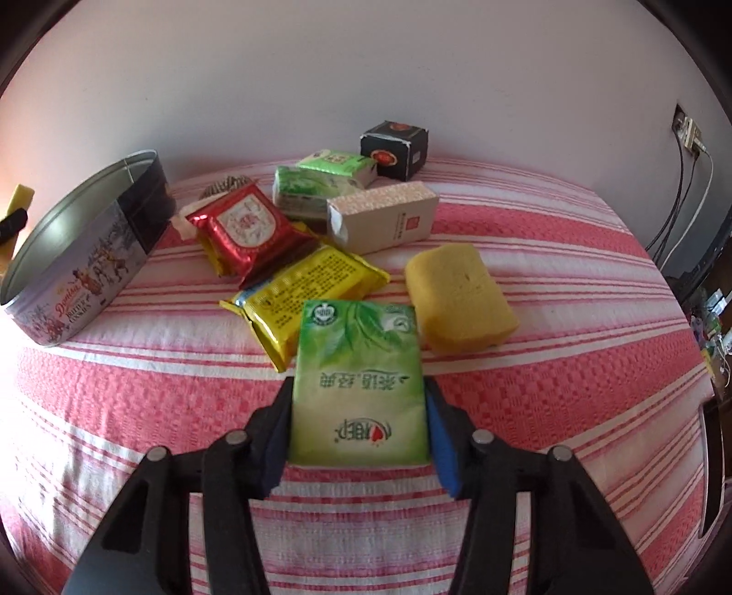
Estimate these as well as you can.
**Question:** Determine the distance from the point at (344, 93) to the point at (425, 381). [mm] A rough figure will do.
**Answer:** 303 millimetres.

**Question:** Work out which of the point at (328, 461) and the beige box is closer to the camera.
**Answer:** The point at (328, 461).

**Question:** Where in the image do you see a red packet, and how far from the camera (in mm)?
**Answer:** (243, 224), 147 millimetres

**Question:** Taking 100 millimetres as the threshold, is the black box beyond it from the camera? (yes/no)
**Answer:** Yes.

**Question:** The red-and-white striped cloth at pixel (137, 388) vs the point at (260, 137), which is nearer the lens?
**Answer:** The red-and-white striped cloth at pixel (137, 388).

